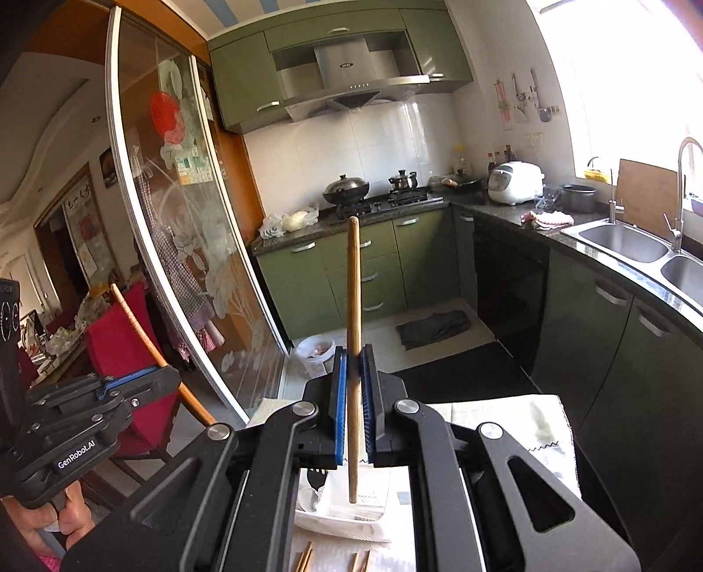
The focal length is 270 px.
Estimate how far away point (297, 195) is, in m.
2.020
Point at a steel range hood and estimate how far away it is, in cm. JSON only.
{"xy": [350, 78], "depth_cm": 141.3}
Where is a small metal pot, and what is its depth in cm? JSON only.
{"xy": [345, 191], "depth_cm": 167.6}
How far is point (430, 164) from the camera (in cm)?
197.8
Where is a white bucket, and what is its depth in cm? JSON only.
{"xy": [316, 350], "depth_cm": 168.1}
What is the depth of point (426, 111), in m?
1.794
